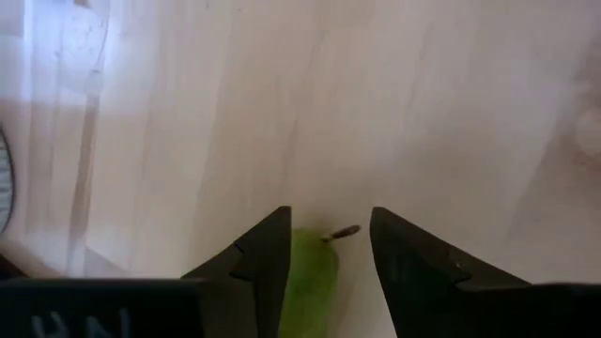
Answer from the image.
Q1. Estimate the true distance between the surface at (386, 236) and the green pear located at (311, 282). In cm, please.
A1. About 6.3 centimetres

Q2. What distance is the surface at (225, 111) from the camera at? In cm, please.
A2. About 15.5 centimetres

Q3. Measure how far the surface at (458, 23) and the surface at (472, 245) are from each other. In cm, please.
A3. About 8.4 centimetres

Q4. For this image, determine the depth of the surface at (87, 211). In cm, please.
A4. About 19.9 centimetres

